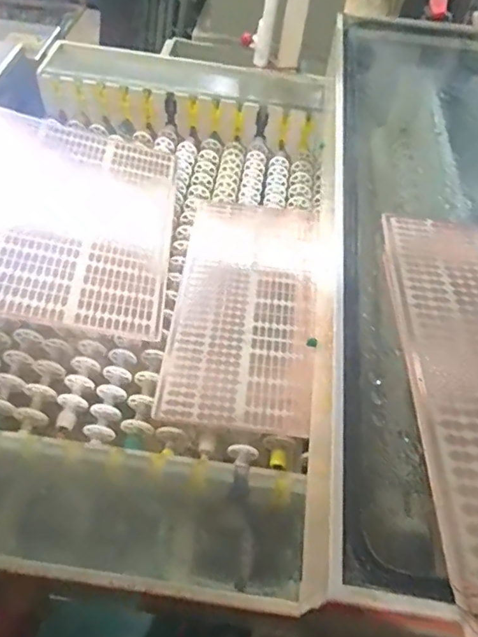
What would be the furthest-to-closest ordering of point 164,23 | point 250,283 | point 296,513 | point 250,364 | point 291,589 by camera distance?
1. point 164,23
2. point 250,283
3. point 250,364
4. point 296,513
5. point 291,589

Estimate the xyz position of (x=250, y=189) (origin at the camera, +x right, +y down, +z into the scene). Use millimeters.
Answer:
(20, -228, 864)

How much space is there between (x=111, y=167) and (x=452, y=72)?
0.622 m

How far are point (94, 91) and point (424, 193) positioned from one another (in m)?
0.625

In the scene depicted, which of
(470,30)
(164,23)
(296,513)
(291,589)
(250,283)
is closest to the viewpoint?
(291,589)

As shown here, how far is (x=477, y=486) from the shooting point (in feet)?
1.072

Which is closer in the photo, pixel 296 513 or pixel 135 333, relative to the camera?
pixel 296 513

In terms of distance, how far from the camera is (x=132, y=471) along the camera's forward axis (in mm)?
509

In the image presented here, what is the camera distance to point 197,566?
48.9 cm

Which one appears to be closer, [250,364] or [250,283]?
[250,364]

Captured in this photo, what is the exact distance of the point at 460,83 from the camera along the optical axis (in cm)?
86.6

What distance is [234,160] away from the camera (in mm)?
908

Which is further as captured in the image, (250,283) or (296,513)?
(250,283)

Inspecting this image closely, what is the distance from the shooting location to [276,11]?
2.984ft

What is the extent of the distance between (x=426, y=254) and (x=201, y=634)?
125.7cm

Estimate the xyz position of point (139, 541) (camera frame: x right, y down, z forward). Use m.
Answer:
(-0.105, 0.237, 0.507)

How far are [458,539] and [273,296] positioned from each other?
45.4 centimetres

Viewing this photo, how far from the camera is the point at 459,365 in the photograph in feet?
1.333

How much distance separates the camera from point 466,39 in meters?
0.861

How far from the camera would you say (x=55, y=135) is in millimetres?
804

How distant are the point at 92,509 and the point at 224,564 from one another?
0.151 metres

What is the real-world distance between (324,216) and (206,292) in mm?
275

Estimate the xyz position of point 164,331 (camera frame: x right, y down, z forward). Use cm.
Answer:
(-10.3, 1.9, 66.5)
